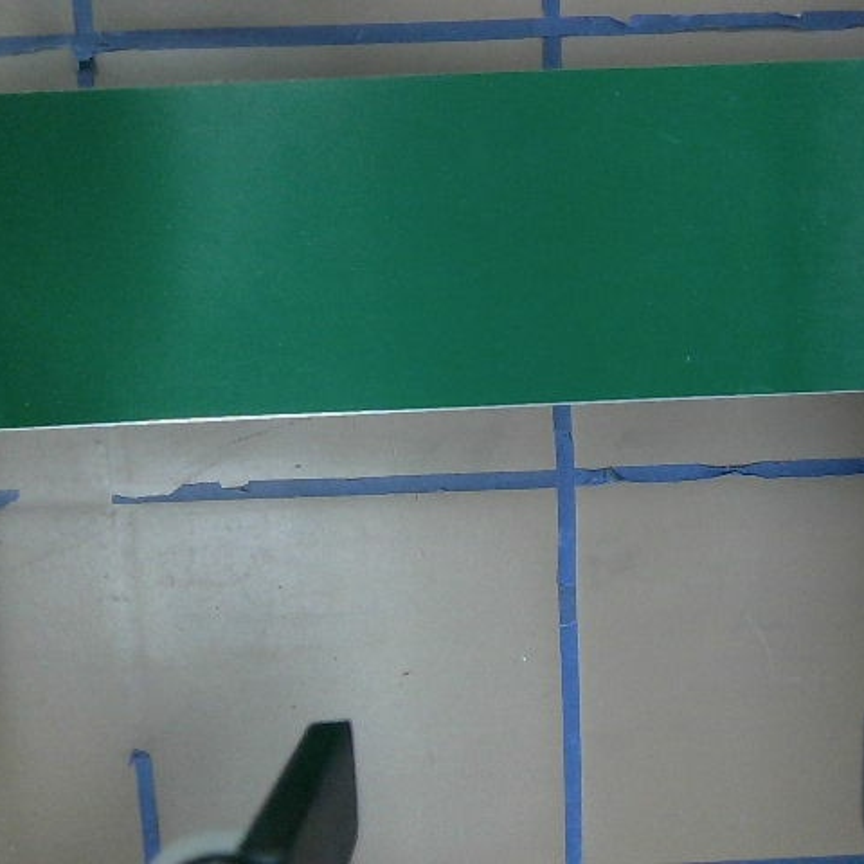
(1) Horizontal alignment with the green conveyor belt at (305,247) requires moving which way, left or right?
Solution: Left, judging by the image.
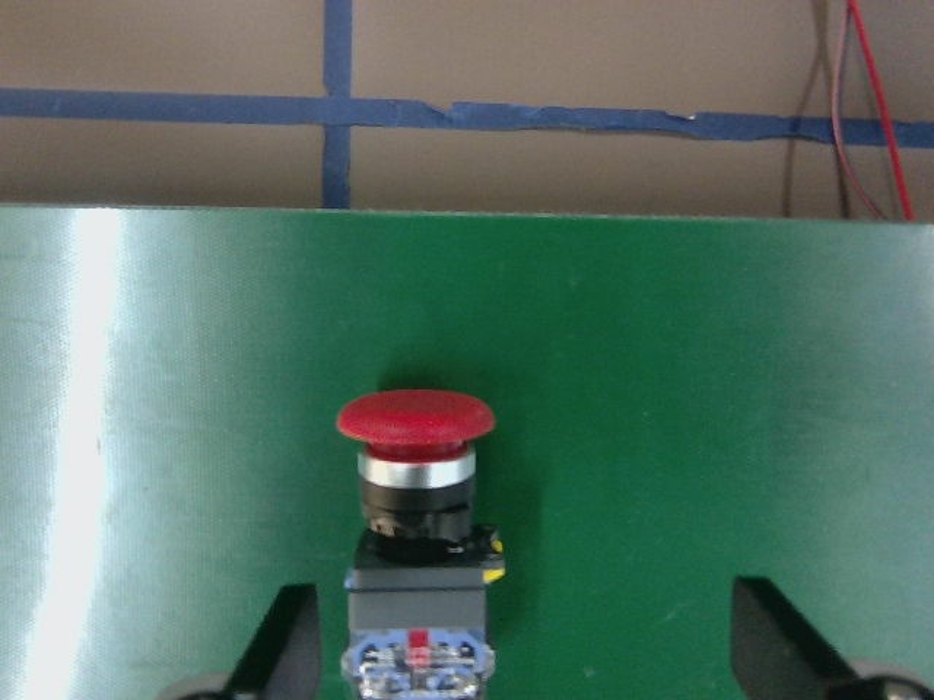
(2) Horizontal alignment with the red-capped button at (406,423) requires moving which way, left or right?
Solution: Left, judging by the image.
